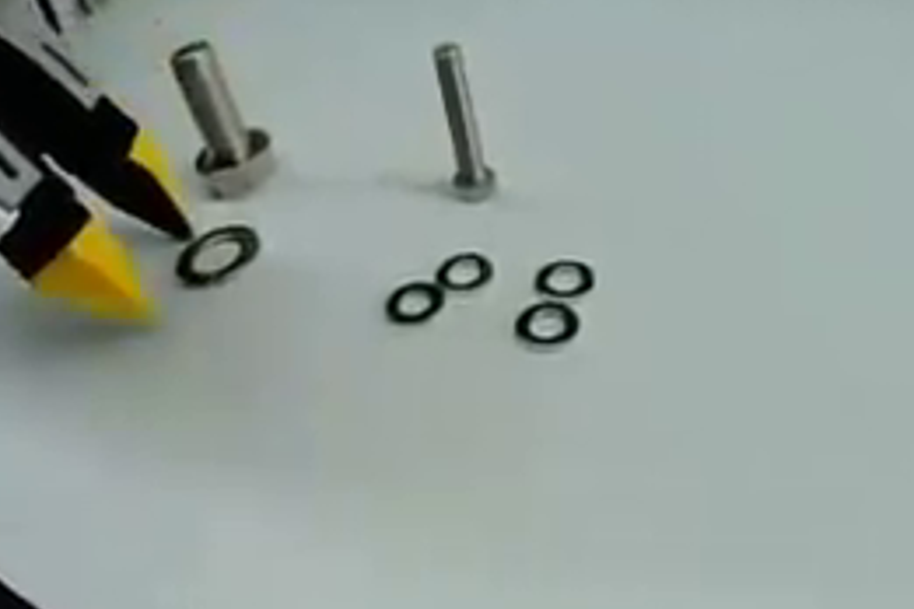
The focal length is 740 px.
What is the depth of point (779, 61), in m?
0.305
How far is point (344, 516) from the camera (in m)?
0.194
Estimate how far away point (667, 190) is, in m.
0.255
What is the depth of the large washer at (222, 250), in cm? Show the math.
Real span: about 3.5 cm
Edge pixels: (179, 278), (253, 232)
Apparent span = sqrt((253 - 179)^2 + (278 - 232)^2) = 87 px
Distance = focal length * real span / apparent span = 740 * 3.5 / 87 = 29.8 cm
